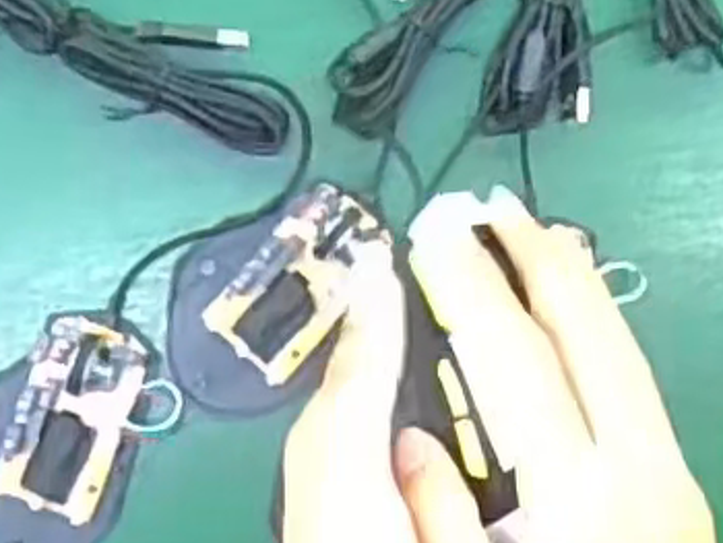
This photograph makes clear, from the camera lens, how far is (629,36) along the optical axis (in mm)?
527

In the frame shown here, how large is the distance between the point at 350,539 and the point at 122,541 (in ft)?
0.775

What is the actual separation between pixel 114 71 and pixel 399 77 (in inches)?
4.55

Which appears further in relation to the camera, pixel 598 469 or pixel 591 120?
pixel 591 120

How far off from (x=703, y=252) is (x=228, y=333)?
0.668 ft

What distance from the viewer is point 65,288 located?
0.537 metres

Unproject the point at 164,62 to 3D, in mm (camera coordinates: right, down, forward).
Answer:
(-81, -86, 516)

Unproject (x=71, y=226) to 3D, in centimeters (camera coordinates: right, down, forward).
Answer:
(-12.6, -2.0, 54.4)

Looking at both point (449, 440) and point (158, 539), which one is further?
point (158, 539)

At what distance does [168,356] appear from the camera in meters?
0.529

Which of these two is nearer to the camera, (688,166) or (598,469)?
(598,469)

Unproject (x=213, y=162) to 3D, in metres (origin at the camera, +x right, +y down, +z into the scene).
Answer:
(-0.063, -0.047, 0.536)

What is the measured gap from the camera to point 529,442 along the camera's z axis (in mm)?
341

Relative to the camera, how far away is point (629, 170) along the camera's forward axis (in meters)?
0.533

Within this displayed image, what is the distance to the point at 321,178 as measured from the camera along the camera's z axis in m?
0.530

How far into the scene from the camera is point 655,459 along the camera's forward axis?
0.350 metres

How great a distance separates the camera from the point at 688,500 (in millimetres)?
349

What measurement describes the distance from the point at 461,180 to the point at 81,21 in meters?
0.170

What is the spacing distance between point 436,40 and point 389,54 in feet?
0.091

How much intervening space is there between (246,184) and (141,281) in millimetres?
61

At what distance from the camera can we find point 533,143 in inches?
20.77
